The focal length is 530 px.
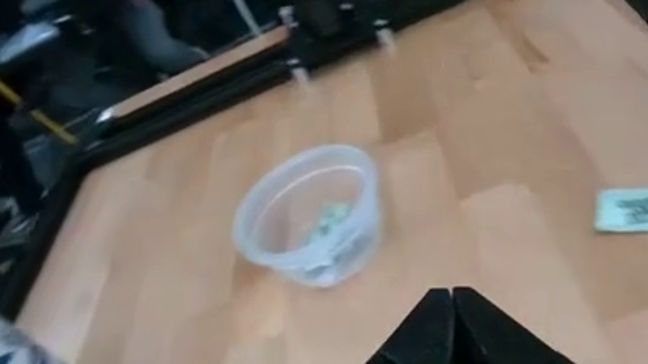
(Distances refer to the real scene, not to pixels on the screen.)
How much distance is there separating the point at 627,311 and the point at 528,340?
22.1 centimetres

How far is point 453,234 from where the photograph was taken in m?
0.35

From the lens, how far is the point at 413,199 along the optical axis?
0.39 m

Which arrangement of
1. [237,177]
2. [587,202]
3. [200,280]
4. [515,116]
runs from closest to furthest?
1. [587,202]
2. [515,116]
3. [200,280]
4. [237,177]

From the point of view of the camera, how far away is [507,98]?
1.403 ft

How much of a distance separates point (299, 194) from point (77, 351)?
22.9 centimetres

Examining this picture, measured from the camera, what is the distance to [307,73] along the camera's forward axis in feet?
2.08

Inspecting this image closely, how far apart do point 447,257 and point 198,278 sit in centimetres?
21.6

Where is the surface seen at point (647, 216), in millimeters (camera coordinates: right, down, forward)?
(189, 20, 282)

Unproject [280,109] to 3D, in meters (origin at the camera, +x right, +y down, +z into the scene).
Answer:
(-0.046, -0.079, 0.605)

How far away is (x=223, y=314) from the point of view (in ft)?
1.31

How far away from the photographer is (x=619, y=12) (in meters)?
0.44

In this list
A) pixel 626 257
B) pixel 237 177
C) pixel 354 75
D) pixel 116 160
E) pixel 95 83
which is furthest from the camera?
pixel 95 83

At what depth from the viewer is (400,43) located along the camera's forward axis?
0.59 metres

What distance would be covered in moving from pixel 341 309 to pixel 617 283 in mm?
173

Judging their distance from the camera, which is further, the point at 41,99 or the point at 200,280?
the point at 41,99

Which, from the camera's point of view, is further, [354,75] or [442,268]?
[354,75]

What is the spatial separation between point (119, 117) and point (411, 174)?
49.0 centimetres

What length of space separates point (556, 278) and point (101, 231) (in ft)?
1.55

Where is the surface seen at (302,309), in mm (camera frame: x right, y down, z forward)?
(-14, 88, 365)

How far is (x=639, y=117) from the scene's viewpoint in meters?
0.34

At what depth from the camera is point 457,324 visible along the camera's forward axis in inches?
3.27

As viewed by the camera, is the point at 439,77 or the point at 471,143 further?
the point at 439,77
